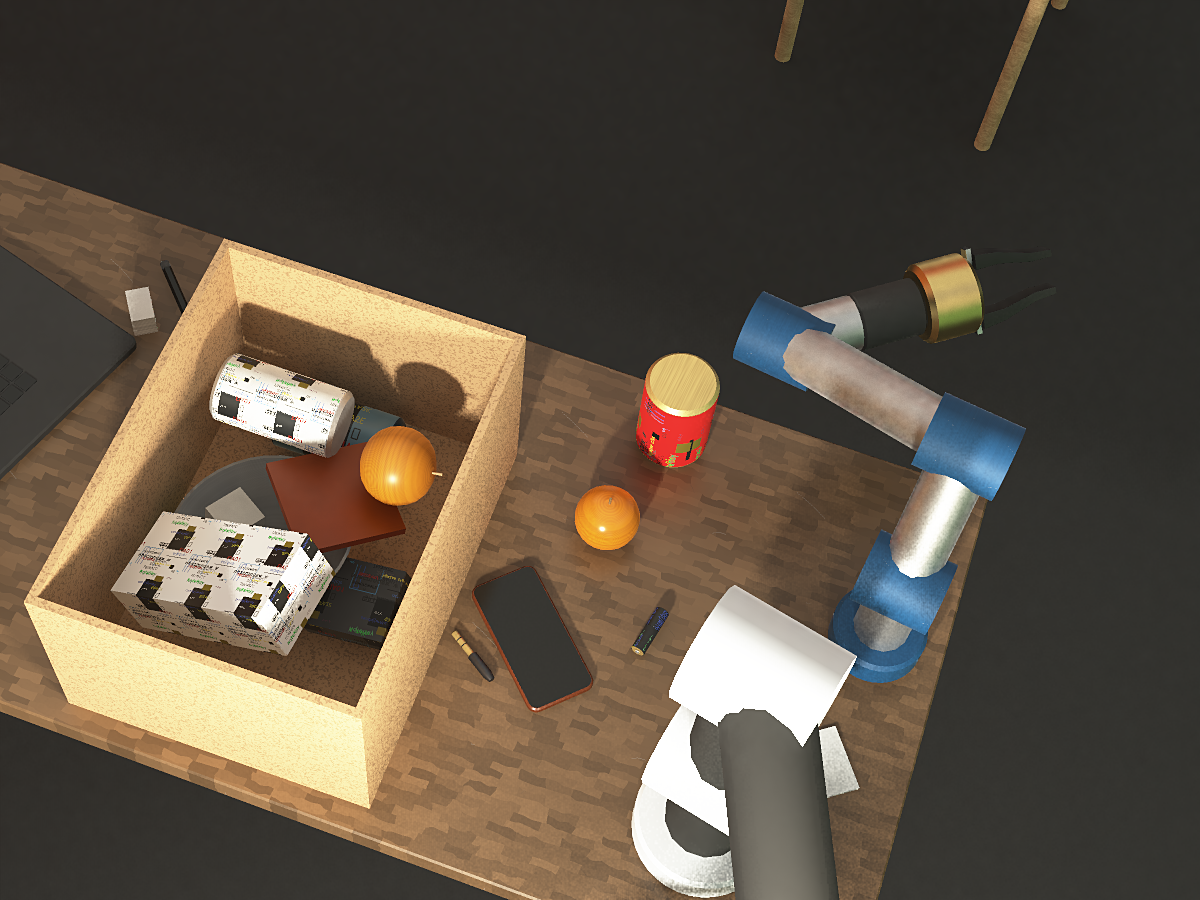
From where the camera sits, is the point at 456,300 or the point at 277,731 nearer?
the point at 277,731

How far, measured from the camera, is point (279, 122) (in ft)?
10.145

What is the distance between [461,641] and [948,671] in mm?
1114

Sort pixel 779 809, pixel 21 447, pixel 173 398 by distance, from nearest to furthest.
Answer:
pixel 779 809 < pixel 173 398 < pixel 21 447

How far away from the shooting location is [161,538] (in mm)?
1670

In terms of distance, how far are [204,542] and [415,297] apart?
4.374 ft

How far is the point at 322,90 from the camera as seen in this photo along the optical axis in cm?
313.3

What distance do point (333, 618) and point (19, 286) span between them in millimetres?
522

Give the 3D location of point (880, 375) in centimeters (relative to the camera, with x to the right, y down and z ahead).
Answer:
(25.4, -6.7, 168.3)

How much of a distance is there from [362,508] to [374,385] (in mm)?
172

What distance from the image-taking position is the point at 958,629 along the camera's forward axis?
272.1 cm

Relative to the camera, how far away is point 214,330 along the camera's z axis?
1771 millimetres

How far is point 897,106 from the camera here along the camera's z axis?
10.543 feet

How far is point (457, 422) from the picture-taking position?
1.868 meters

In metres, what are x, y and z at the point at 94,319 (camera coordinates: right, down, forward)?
(-0.524, -0.135, 1.927)

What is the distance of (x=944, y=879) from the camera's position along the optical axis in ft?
8.303

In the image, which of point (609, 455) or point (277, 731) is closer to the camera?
point (277, 731)
